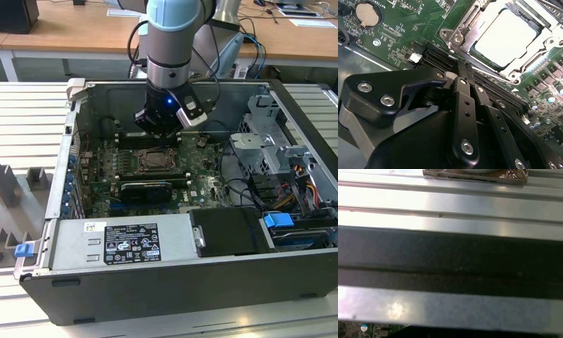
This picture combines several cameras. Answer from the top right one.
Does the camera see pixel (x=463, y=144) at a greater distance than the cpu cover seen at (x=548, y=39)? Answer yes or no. no
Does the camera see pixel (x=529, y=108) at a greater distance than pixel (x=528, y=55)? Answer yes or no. yes
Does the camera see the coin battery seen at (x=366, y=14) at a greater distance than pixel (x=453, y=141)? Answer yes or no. yes
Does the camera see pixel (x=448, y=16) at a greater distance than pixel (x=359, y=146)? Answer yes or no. yes
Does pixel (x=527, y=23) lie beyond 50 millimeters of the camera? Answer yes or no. yes
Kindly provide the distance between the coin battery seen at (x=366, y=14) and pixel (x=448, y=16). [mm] ~71 millimeters
